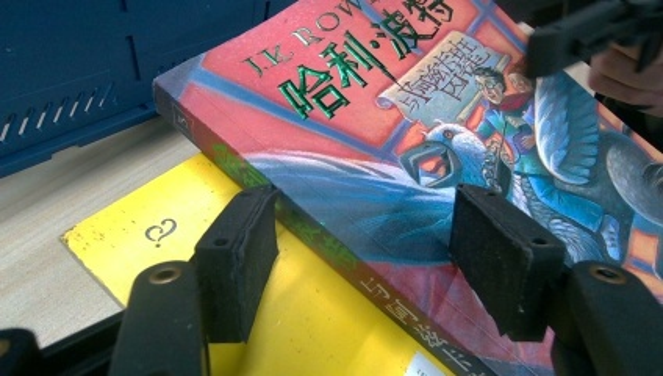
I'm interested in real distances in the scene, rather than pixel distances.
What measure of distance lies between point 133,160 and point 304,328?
12.7cm

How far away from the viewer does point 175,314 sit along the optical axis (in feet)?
0.173

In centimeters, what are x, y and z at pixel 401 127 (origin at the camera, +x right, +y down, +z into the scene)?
(2.4, -2.1, 12.0)

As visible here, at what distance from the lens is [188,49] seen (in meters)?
0.176

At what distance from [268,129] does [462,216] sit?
0.059m

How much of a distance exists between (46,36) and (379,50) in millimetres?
126

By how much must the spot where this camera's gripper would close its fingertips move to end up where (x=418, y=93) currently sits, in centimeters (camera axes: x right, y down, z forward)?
(2.5, -4.5, 2.2)

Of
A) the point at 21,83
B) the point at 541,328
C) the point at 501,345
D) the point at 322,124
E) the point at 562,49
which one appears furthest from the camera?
the point at 562,49

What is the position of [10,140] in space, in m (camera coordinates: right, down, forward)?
(-0.133, -0.020, 0.140)

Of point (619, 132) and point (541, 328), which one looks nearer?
point (541, 328)

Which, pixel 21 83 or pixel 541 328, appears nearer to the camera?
pixel 541 328

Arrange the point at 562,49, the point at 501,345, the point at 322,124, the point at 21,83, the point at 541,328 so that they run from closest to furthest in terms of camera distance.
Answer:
the point at 541,328 < the point at 501,345 < the point at 322,124 < the point at 21,83 < the point at 562,49

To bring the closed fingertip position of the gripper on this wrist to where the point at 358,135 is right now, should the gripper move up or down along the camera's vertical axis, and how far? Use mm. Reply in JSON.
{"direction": "up", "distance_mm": 24}

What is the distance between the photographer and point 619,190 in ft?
0.476

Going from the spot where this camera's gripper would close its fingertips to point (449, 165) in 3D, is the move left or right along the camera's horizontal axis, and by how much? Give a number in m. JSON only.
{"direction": "right", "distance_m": 0.031}

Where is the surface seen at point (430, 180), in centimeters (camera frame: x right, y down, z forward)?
(3.2, -0.2, 10.9)

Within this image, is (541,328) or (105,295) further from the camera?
(105,295)

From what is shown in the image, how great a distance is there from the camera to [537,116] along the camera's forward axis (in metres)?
0.158

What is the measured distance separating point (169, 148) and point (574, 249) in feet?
0.601

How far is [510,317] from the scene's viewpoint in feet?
0.220

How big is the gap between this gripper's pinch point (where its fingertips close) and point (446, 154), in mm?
37

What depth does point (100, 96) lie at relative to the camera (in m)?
0.157

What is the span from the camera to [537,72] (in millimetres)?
161

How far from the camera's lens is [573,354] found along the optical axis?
55mm

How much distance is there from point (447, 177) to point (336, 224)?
0.046 m

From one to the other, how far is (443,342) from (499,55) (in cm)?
14.7

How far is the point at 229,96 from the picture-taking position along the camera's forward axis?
0.101m
